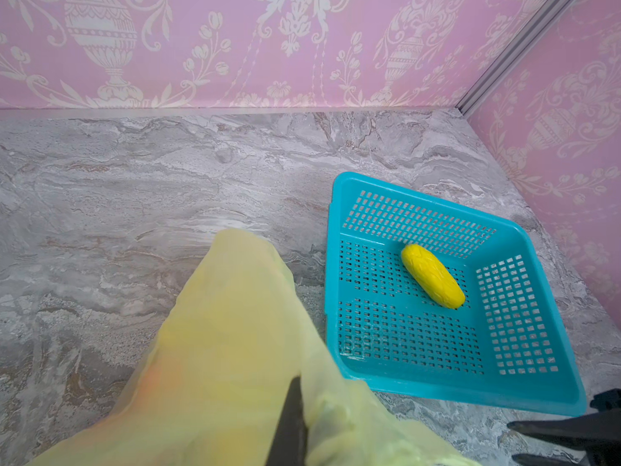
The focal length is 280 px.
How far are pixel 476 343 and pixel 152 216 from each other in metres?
0.54

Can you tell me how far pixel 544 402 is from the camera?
35.2 centimetres

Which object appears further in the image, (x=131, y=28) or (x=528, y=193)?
(x=528, y=193)

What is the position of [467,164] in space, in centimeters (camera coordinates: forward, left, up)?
(70.8, -39.1, 16.1)

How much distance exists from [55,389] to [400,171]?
24.51 inches

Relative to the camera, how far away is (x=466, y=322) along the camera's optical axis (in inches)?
19.15

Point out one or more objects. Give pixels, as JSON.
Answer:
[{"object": "basket", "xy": [452, 392]}]

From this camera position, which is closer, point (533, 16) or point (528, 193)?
point (533, 16)

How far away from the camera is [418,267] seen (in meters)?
0.47

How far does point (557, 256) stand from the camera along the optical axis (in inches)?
25.66

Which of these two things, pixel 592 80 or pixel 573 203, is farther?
pixel 573 203

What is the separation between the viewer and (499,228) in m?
0.47

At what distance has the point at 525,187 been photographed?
764 millimetres

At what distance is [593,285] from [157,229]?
3.073 feet

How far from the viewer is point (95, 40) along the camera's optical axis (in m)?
0.39

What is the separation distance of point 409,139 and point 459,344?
0.43m

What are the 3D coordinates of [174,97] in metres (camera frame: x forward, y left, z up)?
(0.506, 0.247, 0.229)

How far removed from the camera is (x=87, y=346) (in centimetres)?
31.2
